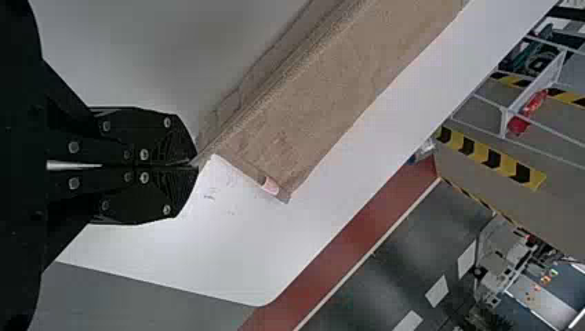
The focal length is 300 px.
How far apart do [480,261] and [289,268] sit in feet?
27.984

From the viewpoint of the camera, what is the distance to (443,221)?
13.010 ft

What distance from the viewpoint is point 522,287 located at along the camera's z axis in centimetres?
1038.8

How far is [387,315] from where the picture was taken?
15.840 ft

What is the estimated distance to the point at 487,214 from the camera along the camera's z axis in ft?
17.441

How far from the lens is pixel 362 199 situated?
0.602 metres

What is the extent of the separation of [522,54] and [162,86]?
9.444 ft

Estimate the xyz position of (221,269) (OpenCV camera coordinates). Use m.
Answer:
(-0.117, 0.163, 0.461)

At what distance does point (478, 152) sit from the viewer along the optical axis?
2119 mm

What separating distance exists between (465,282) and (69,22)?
30.912ft

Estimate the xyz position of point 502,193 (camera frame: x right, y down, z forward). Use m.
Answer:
(1.573, 0.226, 2.270)

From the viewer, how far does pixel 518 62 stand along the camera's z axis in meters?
2.324

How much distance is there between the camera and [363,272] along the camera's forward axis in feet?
10.507

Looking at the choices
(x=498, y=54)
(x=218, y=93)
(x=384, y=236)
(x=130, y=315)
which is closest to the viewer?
(x=218, y=93)

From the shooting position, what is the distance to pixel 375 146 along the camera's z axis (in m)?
0.535

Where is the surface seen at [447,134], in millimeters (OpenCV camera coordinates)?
(1155, -228, 2287)

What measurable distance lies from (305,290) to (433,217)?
197.3 centimetres

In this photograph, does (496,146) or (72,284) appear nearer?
(72,284)

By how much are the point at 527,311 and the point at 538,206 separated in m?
12.213

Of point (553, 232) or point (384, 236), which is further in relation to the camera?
point (384, 236)

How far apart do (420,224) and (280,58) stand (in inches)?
139.50

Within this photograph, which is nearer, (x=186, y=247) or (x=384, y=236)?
(x=186, y=247)

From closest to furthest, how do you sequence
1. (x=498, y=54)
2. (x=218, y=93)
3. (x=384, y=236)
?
(x=218, y=93), (x=498, y=54), (x=384, y=236)
